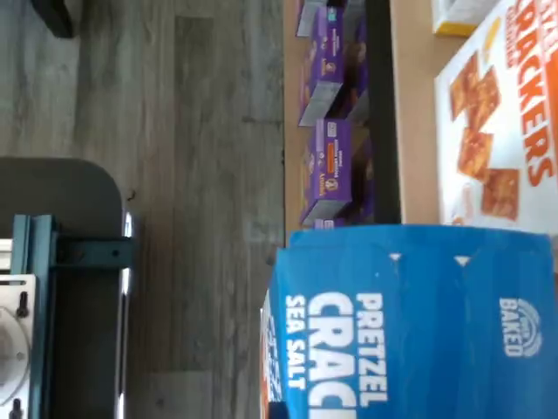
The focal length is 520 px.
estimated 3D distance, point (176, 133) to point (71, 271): 18.8 inches
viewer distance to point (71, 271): 27.2 inches
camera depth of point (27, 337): 23.6 inches
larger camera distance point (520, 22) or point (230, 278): Point (230, 278)
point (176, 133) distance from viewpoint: 43.2 inches
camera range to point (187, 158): 42.8 inches
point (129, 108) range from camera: 43.3 inches
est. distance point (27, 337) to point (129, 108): 24.4 inches
